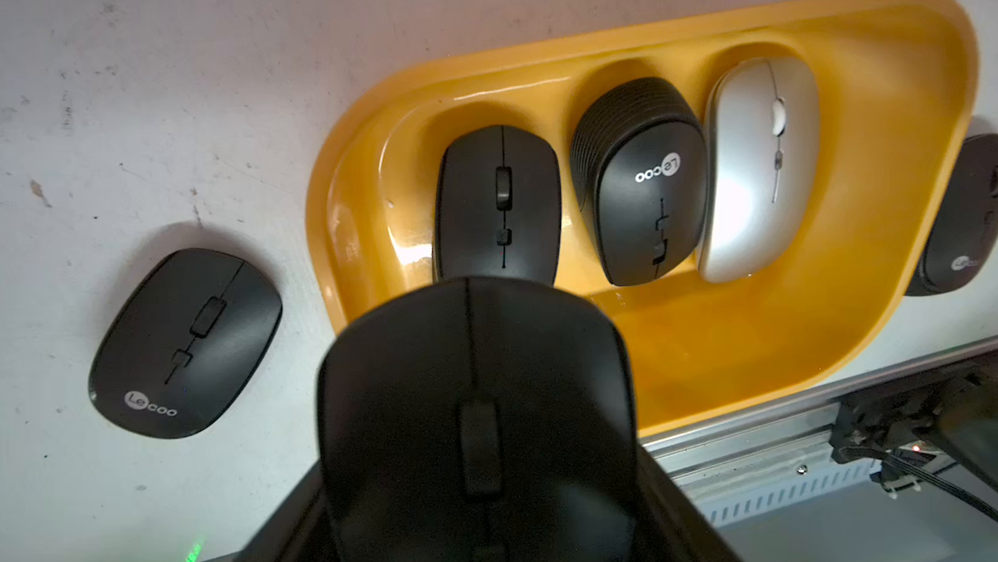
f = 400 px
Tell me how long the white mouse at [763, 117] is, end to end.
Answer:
Best guess, 10.4 centimeters.
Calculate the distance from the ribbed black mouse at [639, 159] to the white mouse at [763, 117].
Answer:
About 6.7 centimeters.
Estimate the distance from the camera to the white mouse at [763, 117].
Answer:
Close to 18.2 centimeters.
